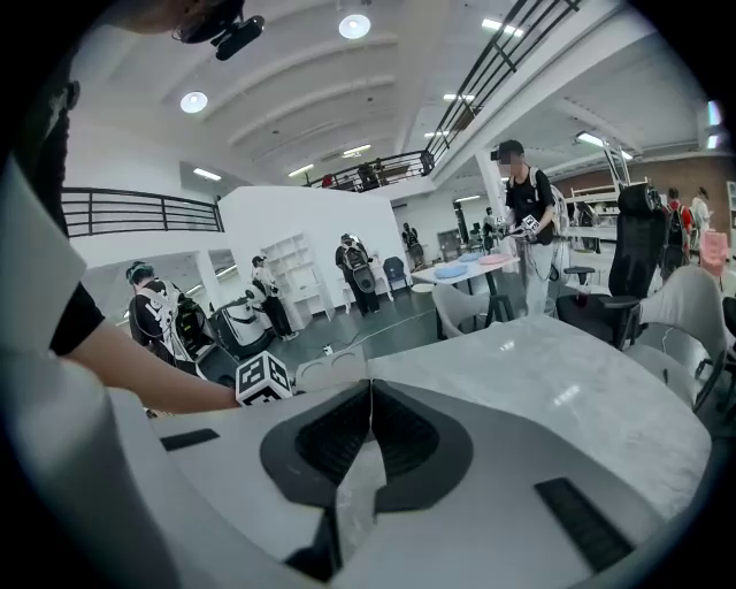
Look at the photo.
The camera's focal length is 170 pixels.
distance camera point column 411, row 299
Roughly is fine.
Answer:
3.3 meters
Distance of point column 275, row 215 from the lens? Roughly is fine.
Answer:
3.3 meters
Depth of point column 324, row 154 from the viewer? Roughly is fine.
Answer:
6.1 meters
